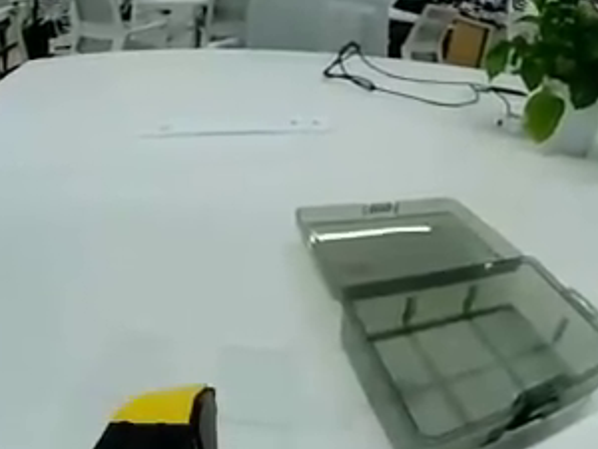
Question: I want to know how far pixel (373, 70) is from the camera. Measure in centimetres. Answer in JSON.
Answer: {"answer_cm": 100.7}

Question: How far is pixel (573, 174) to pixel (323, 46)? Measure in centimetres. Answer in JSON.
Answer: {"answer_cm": 87.4}

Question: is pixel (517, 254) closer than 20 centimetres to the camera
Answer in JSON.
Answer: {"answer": false}

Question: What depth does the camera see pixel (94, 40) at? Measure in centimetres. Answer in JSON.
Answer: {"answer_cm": 190.5}

